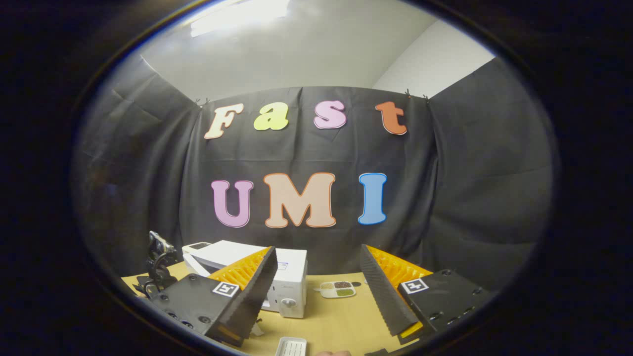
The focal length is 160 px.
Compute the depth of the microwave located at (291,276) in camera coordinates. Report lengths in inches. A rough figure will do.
15

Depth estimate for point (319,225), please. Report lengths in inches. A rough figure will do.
31

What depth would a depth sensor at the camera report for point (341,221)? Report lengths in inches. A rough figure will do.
31

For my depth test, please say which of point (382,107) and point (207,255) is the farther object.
point (382,107)

